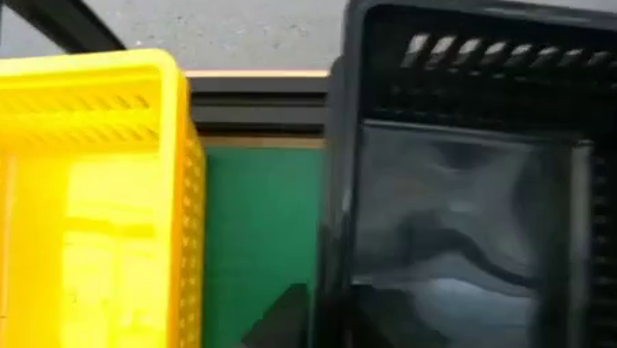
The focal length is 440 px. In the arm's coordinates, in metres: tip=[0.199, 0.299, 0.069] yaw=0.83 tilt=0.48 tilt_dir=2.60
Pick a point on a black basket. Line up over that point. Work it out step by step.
Black basket: pixel (464, 266)
Spot straight below the gripper: (329, 307)
Error right in the image ≈ 0.052 m
Error up in the image ≈ 0.013 m
Image right, in the arm's axes = (cos(yaw), sin(yaw)) = (cos(0.83), sin(0.83)) = (0.675, 0.738)
Image up, in the arm's axes = (-sin(yaw), cos(yaw)) = (-0.738, 0.675)
Move = error right × image right + error up × image up = 0.052 × (0.675, 0.738) + 0.013 × (-0.738, 0.675) = (0.026, 0.047) m
New position = tip + move = (0.199, 0.299) + (0.026, 0.047) = (0.225, 0.346) m
Length of the move = √(0.026² + 0.047²) = 0.054 m
Lined up before the move (within 0.02 m)? 0.054 ≥ 0.02, so no
